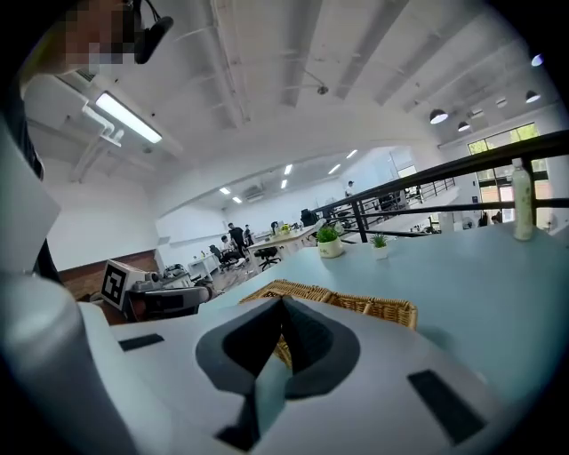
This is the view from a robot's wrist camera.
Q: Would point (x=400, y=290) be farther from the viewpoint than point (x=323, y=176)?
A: nope
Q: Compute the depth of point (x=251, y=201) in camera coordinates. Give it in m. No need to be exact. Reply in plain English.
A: It's about 4.9 m away.
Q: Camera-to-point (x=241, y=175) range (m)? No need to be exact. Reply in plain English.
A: The depth is 2.5 m.
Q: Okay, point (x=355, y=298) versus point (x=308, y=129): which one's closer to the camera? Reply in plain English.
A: Point (x=355, y=298), by the look of it.
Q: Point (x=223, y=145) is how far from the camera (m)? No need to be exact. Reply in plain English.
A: 2.5 m, roughly.
